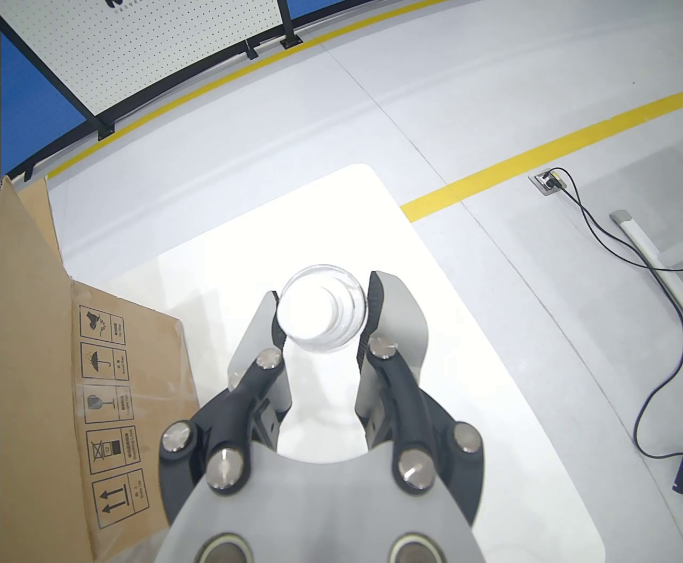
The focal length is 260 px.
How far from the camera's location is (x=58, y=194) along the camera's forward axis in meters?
1.596

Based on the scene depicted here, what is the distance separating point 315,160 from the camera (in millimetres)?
1306

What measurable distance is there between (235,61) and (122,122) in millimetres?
938

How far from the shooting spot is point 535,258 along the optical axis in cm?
92.0

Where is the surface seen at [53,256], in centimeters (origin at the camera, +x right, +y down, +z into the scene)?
(-26.1, -2.7, 22.7)

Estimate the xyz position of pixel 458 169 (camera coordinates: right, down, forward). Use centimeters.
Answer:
(57.6, -52.2, 114.2)

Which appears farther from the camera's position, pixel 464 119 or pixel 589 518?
pixel 464 119

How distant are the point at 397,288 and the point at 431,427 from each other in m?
0.055

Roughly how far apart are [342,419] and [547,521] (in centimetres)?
23.0

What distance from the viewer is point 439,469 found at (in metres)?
0.065

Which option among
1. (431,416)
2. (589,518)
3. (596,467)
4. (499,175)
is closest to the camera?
(431,416)

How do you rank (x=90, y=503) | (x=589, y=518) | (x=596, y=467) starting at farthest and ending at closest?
(x=596, y=467), (x=589, y=518), (x=90, y=503)

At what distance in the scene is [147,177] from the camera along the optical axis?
1484 mm

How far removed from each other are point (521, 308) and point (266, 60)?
223.8cm

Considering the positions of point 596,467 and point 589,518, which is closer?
point 589,518

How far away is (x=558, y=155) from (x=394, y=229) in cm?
129.8

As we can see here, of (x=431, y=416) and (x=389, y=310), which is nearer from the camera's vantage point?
(x=431, y=416)

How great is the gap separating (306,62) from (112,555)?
2.283m

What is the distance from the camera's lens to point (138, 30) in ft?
4.499

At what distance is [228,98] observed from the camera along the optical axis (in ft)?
5.408

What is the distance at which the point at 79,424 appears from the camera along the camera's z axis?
186mm

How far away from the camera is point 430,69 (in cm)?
145.3

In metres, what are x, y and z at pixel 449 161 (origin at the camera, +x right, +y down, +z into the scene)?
(0.546, -0.571, 1.167)
